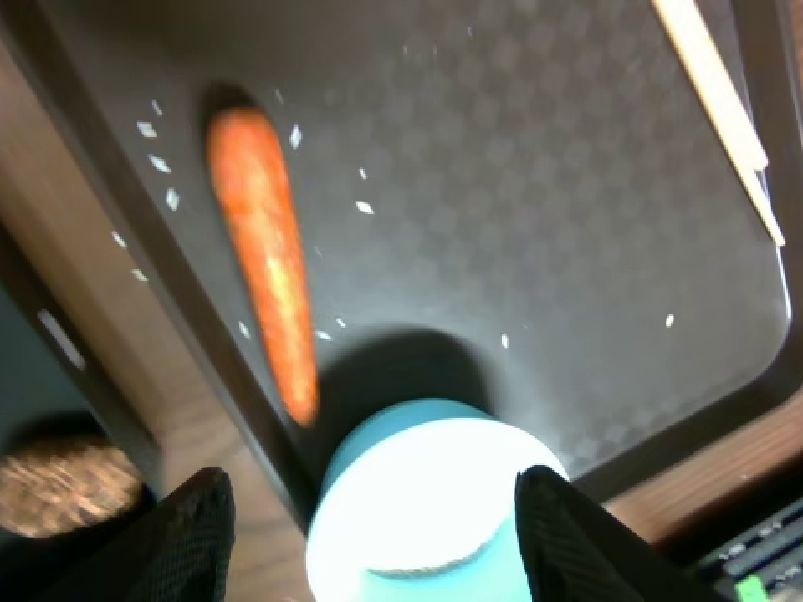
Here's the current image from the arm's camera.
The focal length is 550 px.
<question>Would moving right or moving left take the gripper away from the carrot at column 250, row 181?</question>
<answer>Right.</answer>
<question>Would moving right or moving left take the gripper toward the black tray at column 562, row 228?</question>
<answer>Right.</answer>
<question>After a forward step of 300 millimetres, would the gripper's fingertips sit short of the carrot at column 250, row 181? Yes or no?</question>
<answer>No.</answer>
<question>Advancing 400 millimetres: do the gripper fingertips pass the black tray at column 562, row 228? Yes or no?</question>
<answer>Yes.</answer>
